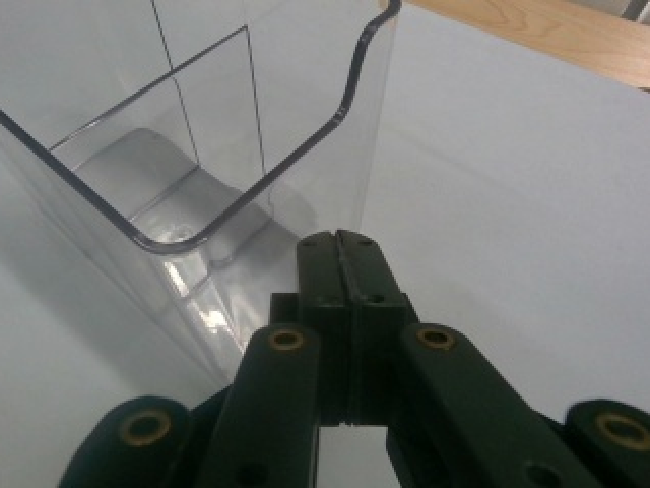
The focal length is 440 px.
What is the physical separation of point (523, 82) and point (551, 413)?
0.16 m

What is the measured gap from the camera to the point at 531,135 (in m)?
0.21

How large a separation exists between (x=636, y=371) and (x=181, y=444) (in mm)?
152

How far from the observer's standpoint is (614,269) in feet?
0.55

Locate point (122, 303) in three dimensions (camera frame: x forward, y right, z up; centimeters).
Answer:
(15.4, -7.3, -2.2)

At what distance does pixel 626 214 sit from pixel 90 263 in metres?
0.21

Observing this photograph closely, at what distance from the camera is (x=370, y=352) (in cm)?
7.9

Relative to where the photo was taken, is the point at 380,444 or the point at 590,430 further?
the point at 380,444

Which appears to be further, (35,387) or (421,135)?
(421,135)

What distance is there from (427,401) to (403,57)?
0.21m

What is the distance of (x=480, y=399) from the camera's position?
60mm

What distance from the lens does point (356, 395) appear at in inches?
3.12

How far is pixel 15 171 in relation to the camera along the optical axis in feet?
0.56

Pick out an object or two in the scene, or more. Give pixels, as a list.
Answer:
- clear box (169, 153)

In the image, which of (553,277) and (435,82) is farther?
(435,82)

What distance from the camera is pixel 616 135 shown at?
0.681 ft

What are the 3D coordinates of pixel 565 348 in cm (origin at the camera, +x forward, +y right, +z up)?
(15.1, 7.9, -3.5)

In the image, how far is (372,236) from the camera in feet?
0.57
